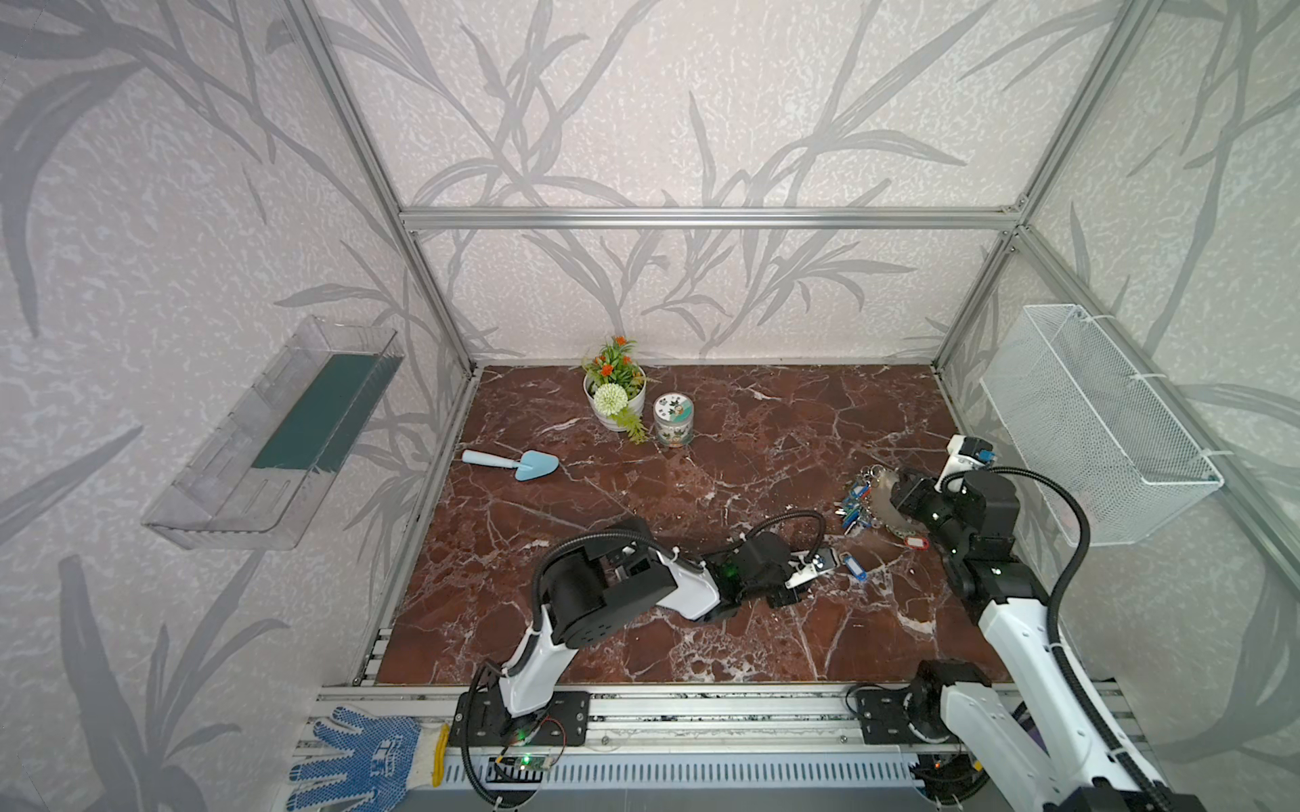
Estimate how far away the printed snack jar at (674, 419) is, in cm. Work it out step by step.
True size ≈ 11.4 cm
Edges: (674, 392), (674, 446)
Size in pixels = 446 − 392 = 54 px
Focal length ≈ 500 px
Depth = focal length × true size / size in pixels = 500 × 11.4 / 54 = 105.6 cm
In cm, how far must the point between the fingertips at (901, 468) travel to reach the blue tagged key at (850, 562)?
21.1
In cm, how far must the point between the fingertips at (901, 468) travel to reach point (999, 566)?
25.1
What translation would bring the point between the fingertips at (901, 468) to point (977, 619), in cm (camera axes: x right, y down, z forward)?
-2.1, 14.3, -24.8
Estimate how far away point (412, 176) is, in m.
0.922
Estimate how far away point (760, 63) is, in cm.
79.6
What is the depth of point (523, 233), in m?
1.019
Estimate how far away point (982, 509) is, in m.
0.598
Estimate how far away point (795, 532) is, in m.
0.954
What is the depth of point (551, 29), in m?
0.760
